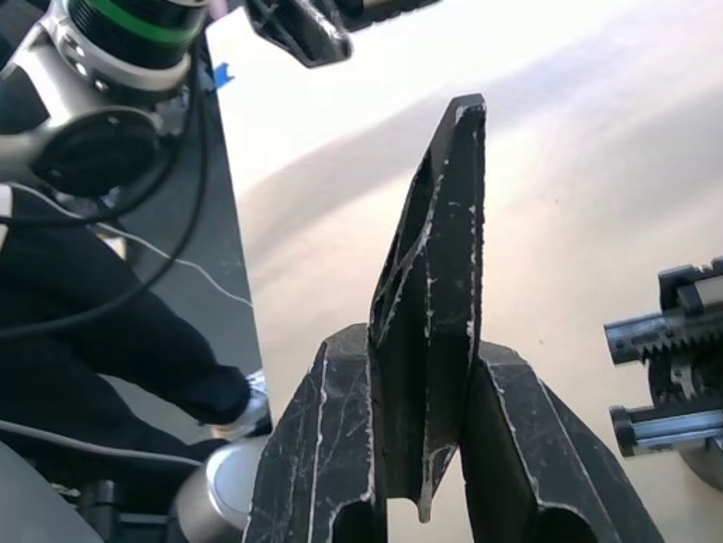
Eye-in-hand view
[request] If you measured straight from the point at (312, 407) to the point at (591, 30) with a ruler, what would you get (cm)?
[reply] 34.5 centimetres
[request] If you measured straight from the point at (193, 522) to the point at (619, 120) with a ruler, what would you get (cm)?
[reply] 34.8 centimetres
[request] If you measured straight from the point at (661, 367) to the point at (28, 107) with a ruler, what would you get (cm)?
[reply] 29.9 centimetres
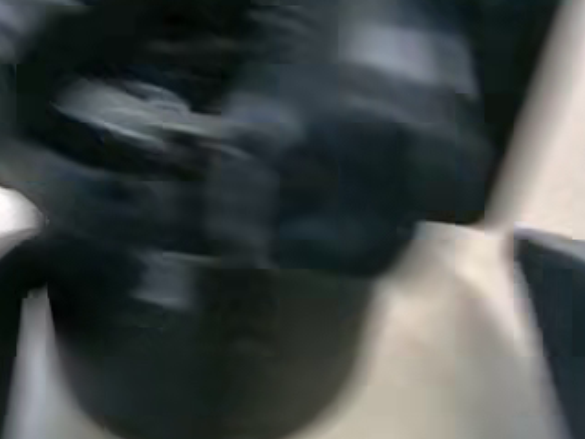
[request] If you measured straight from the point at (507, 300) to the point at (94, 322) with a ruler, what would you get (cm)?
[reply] 6.8 centimetres
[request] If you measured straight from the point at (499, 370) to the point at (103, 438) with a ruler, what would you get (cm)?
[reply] 5.8 centimetres
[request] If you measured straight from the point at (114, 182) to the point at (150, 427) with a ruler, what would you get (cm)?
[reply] 4.5 centimetres
